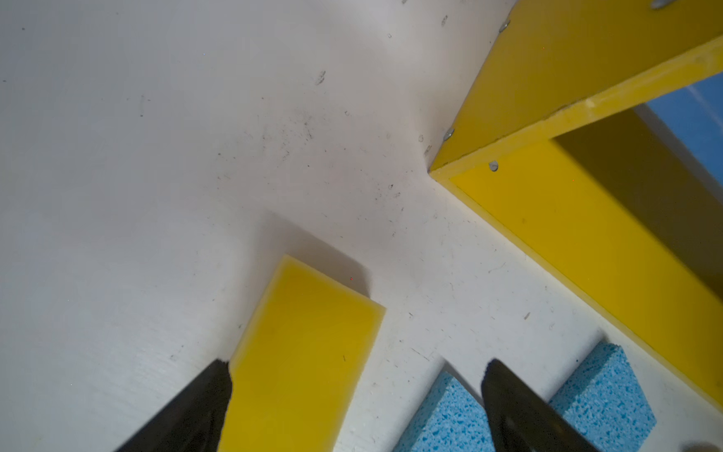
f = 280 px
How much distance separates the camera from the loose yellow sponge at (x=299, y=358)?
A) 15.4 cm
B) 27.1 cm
A
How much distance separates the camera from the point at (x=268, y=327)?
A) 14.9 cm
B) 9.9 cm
A
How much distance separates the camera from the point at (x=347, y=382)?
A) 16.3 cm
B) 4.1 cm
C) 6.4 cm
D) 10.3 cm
A
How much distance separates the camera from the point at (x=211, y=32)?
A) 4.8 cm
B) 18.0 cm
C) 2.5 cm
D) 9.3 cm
B
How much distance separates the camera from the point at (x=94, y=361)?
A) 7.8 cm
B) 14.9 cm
B
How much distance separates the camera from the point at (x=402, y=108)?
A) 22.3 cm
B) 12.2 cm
A
